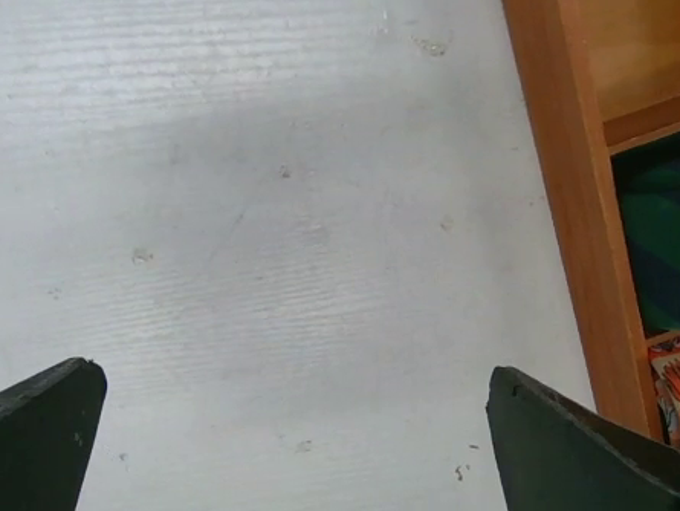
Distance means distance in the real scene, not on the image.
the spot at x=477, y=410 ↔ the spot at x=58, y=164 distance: 22.6 cm
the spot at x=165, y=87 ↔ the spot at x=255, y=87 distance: 3.7 cm
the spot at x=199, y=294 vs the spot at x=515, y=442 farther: the spot at x=199, y=294
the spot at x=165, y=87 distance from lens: 27.3 cm
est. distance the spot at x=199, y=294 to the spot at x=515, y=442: 19.3 cm
